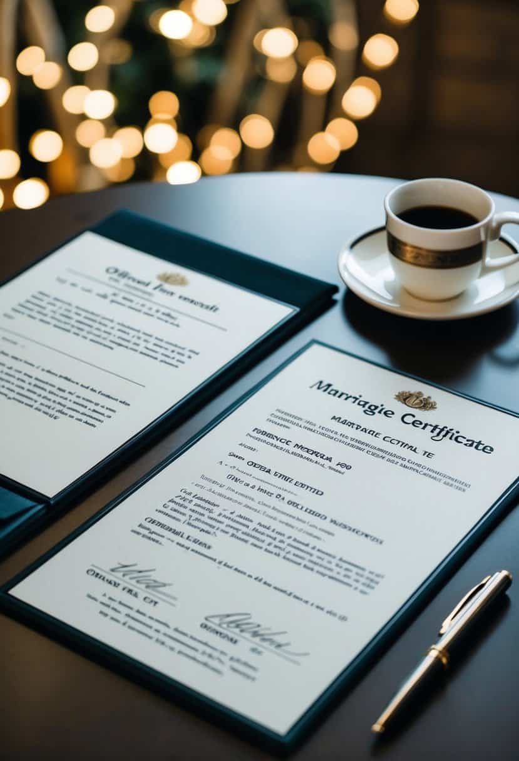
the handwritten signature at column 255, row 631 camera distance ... 756 mm.
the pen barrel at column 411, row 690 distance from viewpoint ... 730 mm.
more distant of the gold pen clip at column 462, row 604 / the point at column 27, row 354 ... The point at column 27, row 354.
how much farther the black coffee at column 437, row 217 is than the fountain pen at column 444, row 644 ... 251 mm.
